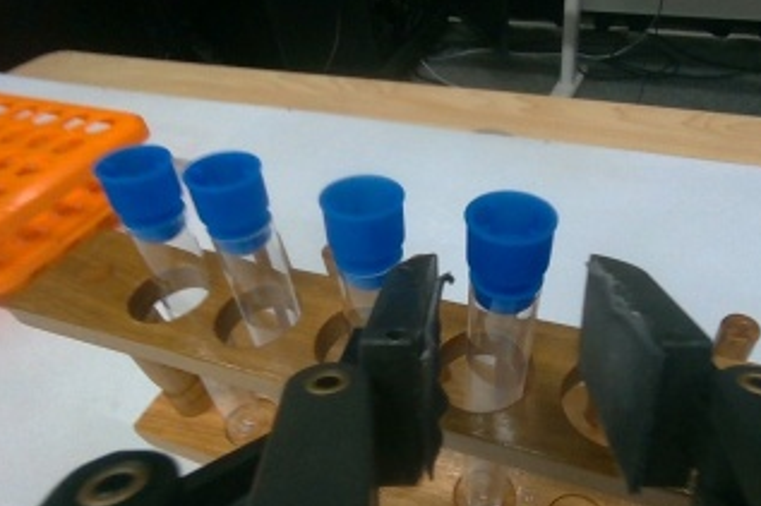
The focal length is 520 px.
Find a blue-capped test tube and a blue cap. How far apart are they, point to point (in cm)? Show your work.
Blue-capped test tube: pixel (222, 176), depth ≈ 11.3 cm
Blue cap: pixel (512, 219), depth ≈ 9.3 cm
Difference in the image plane ≈ 6.2 cm
Depth difference = 11.3 - 9.3 = 2.0 cm
Straight-line distance = √(difference in the image plane² + depth difference²) = √(6.2² + 2.0²) = 6.5 cm
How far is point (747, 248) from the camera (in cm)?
25.4
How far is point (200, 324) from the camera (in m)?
0.133
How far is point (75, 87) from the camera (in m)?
0.462
